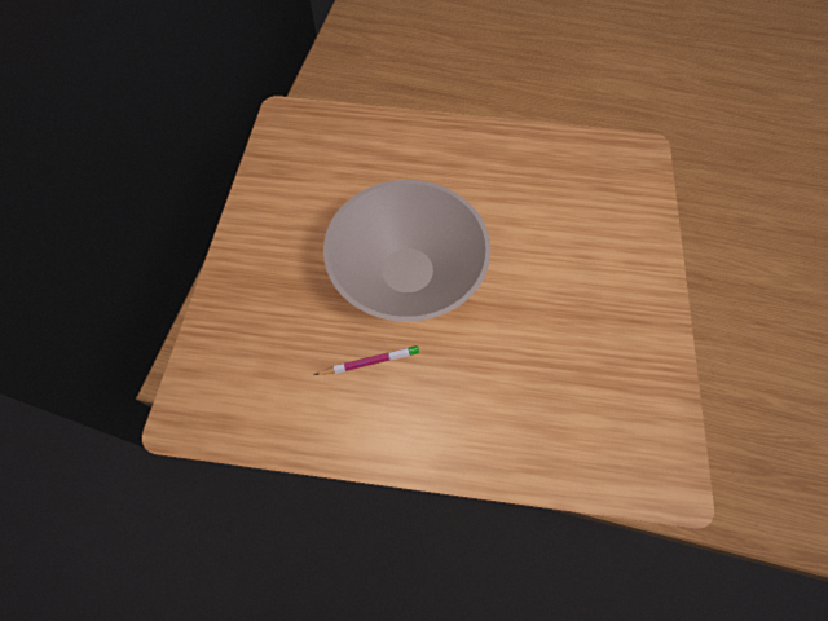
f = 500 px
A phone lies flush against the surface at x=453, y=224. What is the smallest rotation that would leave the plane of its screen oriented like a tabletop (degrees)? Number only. 44
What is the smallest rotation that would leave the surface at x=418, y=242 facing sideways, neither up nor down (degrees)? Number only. 49
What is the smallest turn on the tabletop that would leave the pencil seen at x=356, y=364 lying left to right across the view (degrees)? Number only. 15
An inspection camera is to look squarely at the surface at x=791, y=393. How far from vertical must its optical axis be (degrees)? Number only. 0
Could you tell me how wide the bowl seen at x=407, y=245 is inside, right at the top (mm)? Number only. 151
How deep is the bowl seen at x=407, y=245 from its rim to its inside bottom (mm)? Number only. 47
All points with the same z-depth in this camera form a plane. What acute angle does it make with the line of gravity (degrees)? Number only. 64
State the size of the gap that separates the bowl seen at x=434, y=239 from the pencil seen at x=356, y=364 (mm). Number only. 34
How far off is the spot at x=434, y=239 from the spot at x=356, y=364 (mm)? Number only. 155
